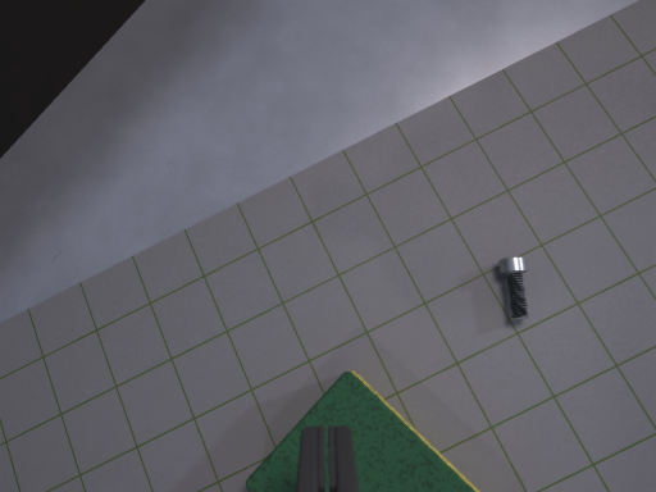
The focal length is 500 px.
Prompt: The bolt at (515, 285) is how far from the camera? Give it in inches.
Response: Roughly 9.3 inches.

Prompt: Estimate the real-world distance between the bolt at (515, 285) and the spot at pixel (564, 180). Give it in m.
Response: 0.063 metres

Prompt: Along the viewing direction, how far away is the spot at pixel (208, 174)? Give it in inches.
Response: 11.1 inches or so.

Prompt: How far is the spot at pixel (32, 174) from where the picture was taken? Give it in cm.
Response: The depth is 29.5 centimetres.

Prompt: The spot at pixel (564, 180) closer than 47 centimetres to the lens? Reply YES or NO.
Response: YES

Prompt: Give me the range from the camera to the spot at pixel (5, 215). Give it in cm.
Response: 29.2 centimetres from the camera.

